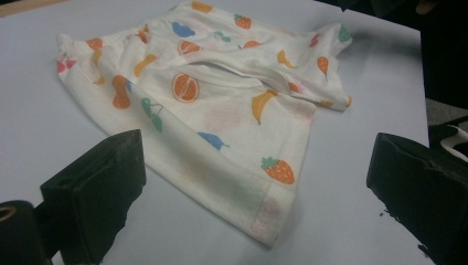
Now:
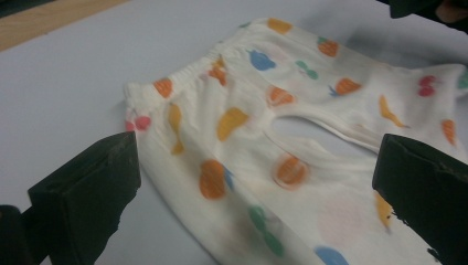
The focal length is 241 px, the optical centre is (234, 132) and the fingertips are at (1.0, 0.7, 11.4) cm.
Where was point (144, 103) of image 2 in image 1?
[74, 51]
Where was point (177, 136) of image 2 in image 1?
[100, 73]
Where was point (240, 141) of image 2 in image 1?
[147, 70]
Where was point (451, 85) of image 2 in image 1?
[329, 36]
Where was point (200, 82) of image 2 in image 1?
[126, 41]
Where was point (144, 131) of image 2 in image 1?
[72, 68]
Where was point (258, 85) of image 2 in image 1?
[173, 41]
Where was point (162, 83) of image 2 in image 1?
[94, 41]
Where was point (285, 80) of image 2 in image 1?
[201, 42]
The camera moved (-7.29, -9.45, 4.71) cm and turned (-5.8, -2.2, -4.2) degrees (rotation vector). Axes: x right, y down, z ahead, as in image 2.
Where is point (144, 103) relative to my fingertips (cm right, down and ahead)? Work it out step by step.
Match in image 1: (74, 51)
Lens distortion: small
Corrected for the turn = (74, 51) rotated by (5.8, 2.2, 4.2) degrees = (88, 14)
Parallax in y = 14 - 103 = -89 px
Pixels from centre = 14 - 132 = -118 px
Depth = (focal length * move down - pixels from centre * move ahead) / parallax = (241 * (-9.45) - (-118) * 4.71) / (-89) = (-2277.45 - (-555.78)) / (-89) = -1721.67 / (-89) = 19.3 cm
Right of the camera = (x - centre x) * depth / focal length = (144 - 234) * 19.3 / 241 = -7.2 cm
Down from the camera = (y - centre y) * depth / focal length = (103 - 132) * 19.3 / 241 = -2.3 cm
Offset = (right, down, depth) - fingertips = (-7.2, -2.3, 19.3) - (1.0, 0.7, 11.4) = (-8.2, -3.0, 7.9) cm
Between the fingers? no
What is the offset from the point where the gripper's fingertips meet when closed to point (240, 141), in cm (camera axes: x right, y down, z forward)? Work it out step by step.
Match in image 1: (147, 70)
Lens distortion: small
Corrected for the turn = (147, 70) rotated by (5.8, 2.2, 4.2) degrees = (160, 38)
Parallax in y = 38 - 141 = -103 px
Pixels from centre = 38 - 132 = -94 px
Depth = (focal length * move down - pixels from centre * move ahead) / parallax = (241 * (-9.45) - (-94) * 4.71) / (-103) = (-2277.45 - (-442.74)) / (-103) = -1834.71 / (-103) = 17.8 cm
Right of the camera = (x - centre x) * depth / focal length = (240 - 234) * 17.8 / 241 = 0.4 cm
Down from the camera = (y - centre y) * depth / focal length = (141 - 132) * 17.8 / 241 = 0.7 cm
Offset = (right, down, depth) - fingertips = (0.4, 0.7, 17.8) - (1.0, 0.7, 11.4) = (-0.6, 0.0, 6.4) cm
Between the fingers? no
